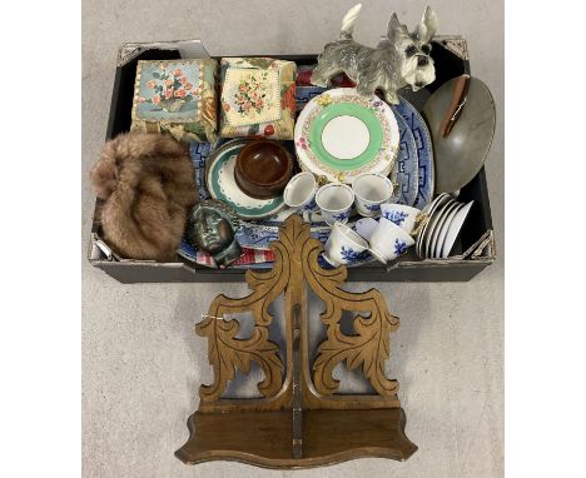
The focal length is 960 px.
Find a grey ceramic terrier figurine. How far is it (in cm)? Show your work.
Location: (382, 58)
Edge pixels: (316, 68), (430, 50)
Size in pixels = √((430 - 316)² + (68 - 50)²) = 115 px
True size ≈ 17.0 cm
Depth = focal length × true size / size in pixels = 960 × 17.0 / 115 = 141.9 cm
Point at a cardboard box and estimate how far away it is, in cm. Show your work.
Location: (400, 269)
Edge pixels: (107, 138), (490, 217)
Size in pixels = √((490 - 107)² + (217 - 138)²) = 391 px
True size ≈ 60.5 cm
Depth = focal length × true size / size in pixels = 960 × 60.5 / 391 = 148.5 cm
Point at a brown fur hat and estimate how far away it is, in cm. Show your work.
Location: (144, 194)
Edge pixels: (142, 133), (145, 258)
Size in pixels = √((145 - 142)² + (258 - 133)²) = 125 px
True size ≈ 18.0 cm
Depth = focal length × true size / size in pixels = 960 × 18.0 / 125 = 138.2 cm
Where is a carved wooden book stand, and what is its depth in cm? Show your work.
Location: (291, 386)
Edge pixels: (286, 466), (308, 225)
Size in pixels = √((308 - 286)² + (466 - 225)²) = 242 px
True size ≈ 34.6 cm
Depth = focal length × true size / size in pixels = 960 × 34.6 / 242 = 137.3 cm
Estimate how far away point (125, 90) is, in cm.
154.1
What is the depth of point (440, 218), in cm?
143.0
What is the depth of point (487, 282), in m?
1.568
